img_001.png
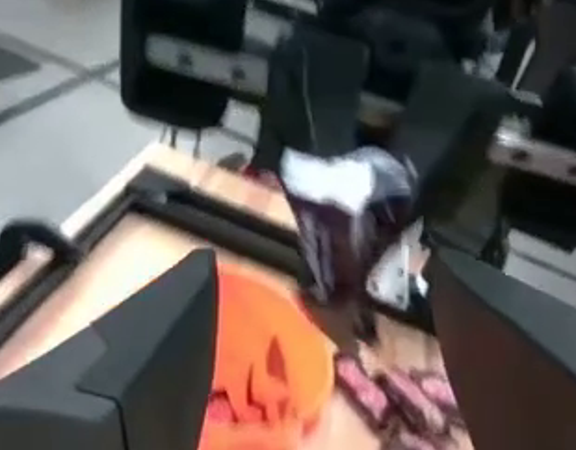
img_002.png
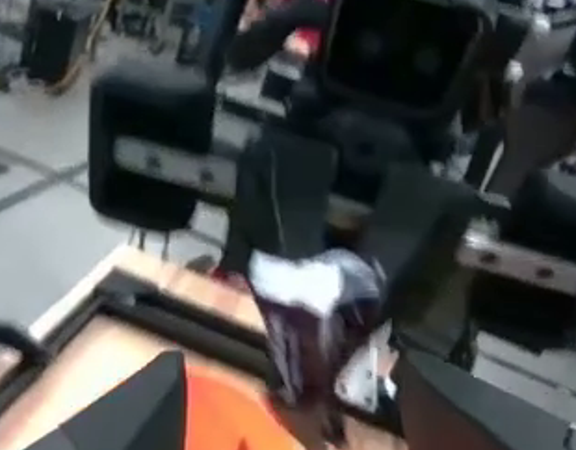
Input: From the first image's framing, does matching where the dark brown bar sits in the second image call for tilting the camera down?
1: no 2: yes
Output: 1: no
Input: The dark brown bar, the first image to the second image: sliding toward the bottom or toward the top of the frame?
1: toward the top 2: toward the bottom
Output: 2: toward the bottom
